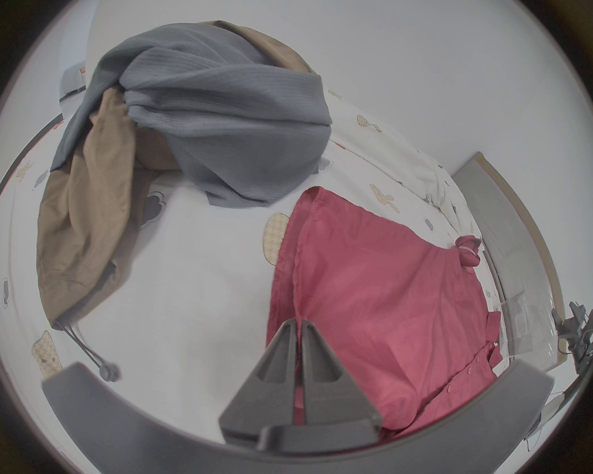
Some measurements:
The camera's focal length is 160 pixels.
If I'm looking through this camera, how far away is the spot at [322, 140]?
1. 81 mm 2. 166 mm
2.

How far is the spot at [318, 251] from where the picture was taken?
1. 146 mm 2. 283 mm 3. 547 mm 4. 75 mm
1.

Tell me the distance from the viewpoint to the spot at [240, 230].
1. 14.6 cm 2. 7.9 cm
1.

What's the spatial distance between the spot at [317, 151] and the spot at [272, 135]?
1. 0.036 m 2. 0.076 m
2.

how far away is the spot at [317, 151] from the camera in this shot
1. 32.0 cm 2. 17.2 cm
2.

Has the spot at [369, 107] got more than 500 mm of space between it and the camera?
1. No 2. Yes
2.

